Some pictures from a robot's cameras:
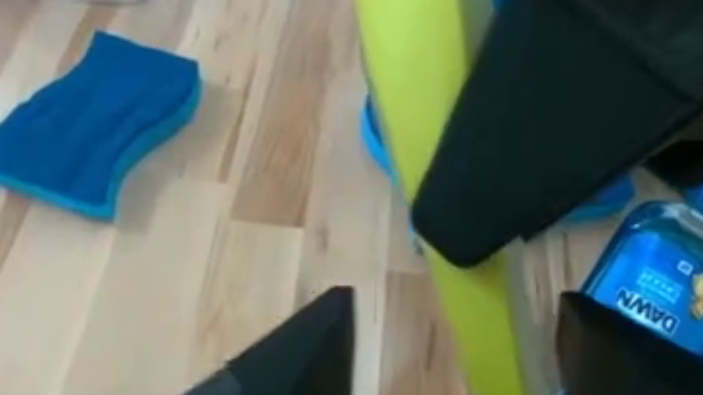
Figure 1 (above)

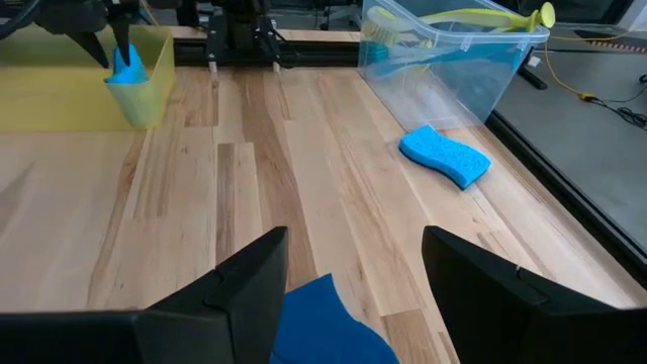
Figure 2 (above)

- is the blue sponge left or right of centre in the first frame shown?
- left
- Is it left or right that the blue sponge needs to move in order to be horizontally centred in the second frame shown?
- left
